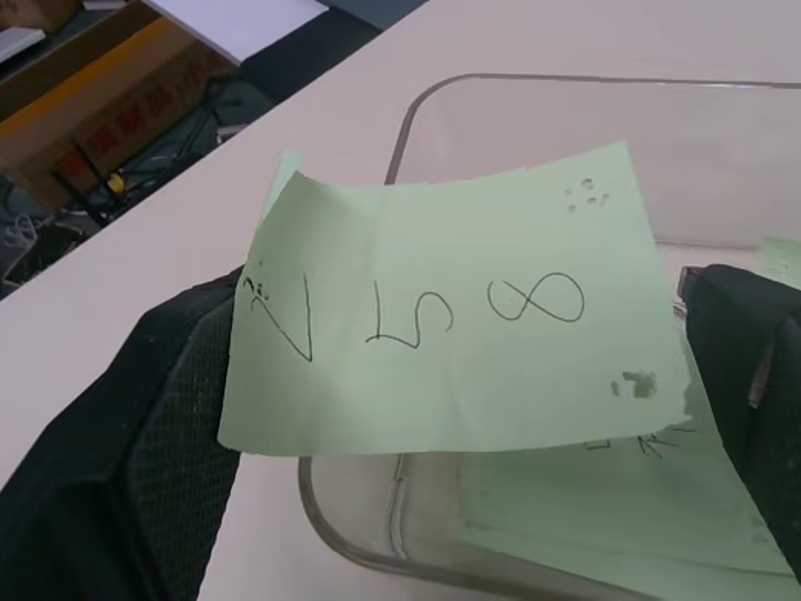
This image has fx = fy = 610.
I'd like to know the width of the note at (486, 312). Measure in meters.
0.062 meters.

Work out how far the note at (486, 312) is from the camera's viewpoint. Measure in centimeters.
9.5 centimeters.

